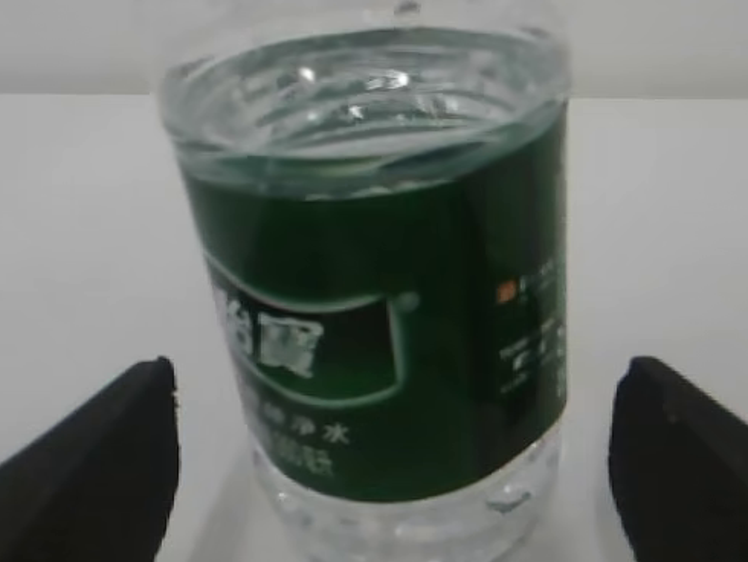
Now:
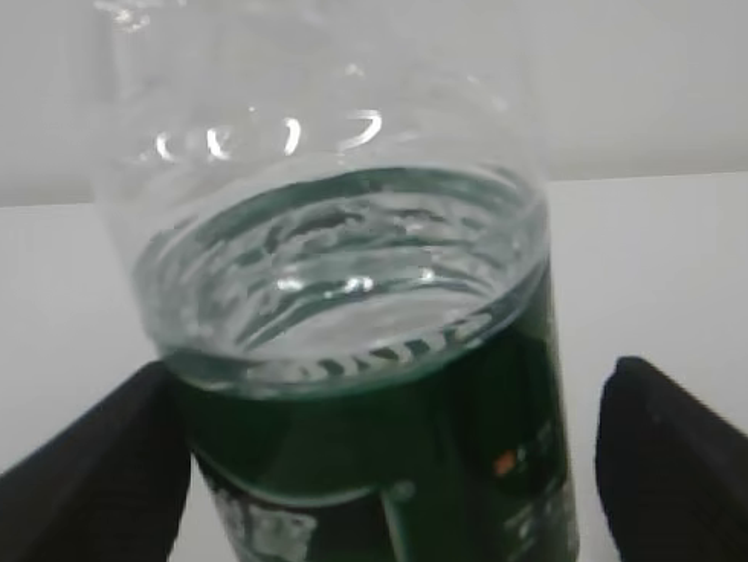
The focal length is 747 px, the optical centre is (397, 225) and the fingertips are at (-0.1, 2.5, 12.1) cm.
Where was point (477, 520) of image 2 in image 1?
[475, 342]
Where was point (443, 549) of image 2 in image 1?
[440, 366]
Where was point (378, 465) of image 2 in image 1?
[387, 273]
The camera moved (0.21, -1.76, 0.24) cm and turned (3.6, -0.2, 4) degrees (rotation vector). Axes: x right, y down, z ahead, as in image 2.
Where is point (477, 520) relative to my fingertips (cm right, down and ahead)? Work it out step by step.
In image 1: (475, 342)
Lens distortion: small
Corrected for the turn = (475, 342) rotated by (-3.6, 0.2, -4) degrees = (488, 385)
Shift in y = 385 - 520 = -135 px
Pixels from centre = 385 - 225 = 160 px
Depth = (focal length × move down - pixels from centre × move ahead) / shift = (747 × (-1.76) - 160 × 0.24) / (-135) = (-1314.72 - 38.4) / (-135) = -1353.12 / (-135) = 10.0 cm
Right of the camera = (x - centre x) × depth / focal length = (477 - 397) × 10.0 / 747 = 1.1 cm
Down from the camera = (y - centre y) × depth / focal length = (520 - 225) × 10.0 / 747 = 3.9 cm
From the fingertips = (right, down, depth) - fingertips = (1.1, 3.9, 10.0) - (-0.1, 2.5, 12.1) = (1.2, 1.4, -2.1) cm
Would the fingertips close on that exact spot? maybe
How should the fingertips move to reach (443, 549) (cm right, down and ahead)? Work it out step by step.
In image 1: (440, 366)
Lens distortion: small
Corrected for the turn = (440, 366) rotated by (-3.6, 0.2, -4) degrees = (455, 412)
Shift in y = 412 - 549 = -137 px
Pixels from centre = 412 - 225 = 187 px
Depth = (focal length × move down - pixels from centre × move ahead) / shift = (747 × (-1.76) - 187 × 0.24) / (-137) = (-1314.72 - 44.88) / (-137) = -1359.6 / (-137) = 9.9 cm
Right of the camera = (x - centre x) × depth / focal length = (443 - 397) × 9.9 / 747 = 0.6 cm
Down from the camera = (y - centre y) × depth / focal length = (549 - 225) × 9.9 / 747 = 4.3 cm
From the fingertips = (right, down, depth) - fingertips = (0.6, 4.3, 9.9) - (-0.1, 2.5, 12.1) = (0.7, 1.8, -2.2) cm
Would the fingertips close on that exact spot? maybe
